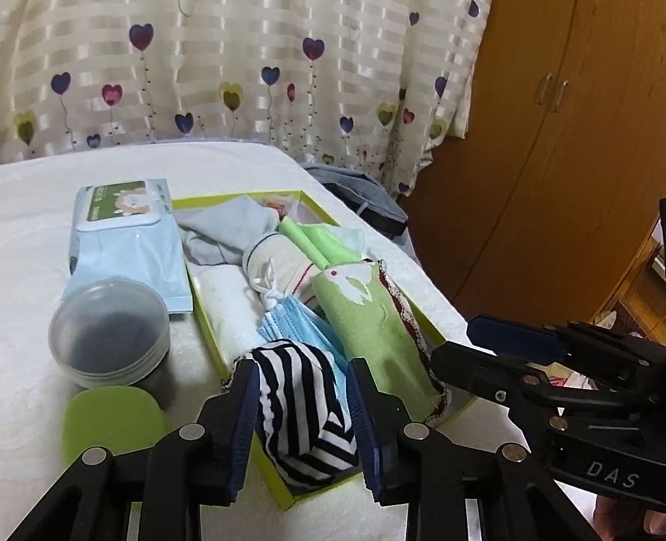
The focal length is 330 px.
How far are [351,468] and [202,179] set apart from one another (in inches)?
15.45

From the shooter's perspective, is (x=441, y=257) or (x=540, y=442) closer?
(x=540, y=442)

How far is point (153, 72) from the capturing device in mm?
535

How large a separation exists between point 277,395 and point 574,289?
89.7cm

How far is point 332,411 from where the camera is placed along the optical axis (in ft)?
0.529

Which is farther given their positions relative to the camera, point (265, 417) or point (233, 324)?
point (233, 324)

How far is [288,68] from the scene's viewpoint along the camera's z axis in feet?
2.274

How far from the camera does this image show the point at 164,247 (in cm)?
20.2

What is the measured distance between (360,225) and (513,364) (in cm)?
31.3

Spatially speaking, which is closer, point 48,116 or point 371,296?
point 371,296

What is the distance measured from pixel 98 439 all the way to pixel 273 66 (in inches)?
30.22

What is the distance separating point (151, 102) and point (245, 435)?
75.4 cm

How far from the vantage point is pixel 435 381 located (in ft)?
0.610

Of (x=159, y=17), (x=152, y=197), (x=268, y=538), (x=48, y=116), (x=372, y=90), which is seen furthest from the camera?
(x=372, y=90)

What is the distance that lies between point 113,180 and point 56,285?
0.210 m

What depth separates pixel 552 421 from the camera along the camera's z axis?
0.082 m

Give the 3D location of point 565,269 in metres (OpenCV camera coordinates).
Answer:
(0.637, -0.009, 0.741)

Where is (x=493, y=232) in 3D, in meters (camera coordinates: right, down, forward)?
(0.488, -0.118, 0.919)

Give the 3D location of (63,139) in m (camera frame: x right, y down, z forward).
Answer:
(-0.536, -0.277, 0.466)

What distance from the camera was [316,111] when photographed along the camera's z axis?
0.851 meters

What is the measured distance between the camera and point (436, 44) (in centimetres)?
76.3

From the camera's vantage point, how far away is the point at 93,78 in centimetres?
45.0

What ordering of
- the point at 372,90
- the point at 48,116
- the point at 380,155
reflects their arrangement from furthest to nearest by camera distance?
the point at 380,155 > the point at 372,90 > the point at 48,116
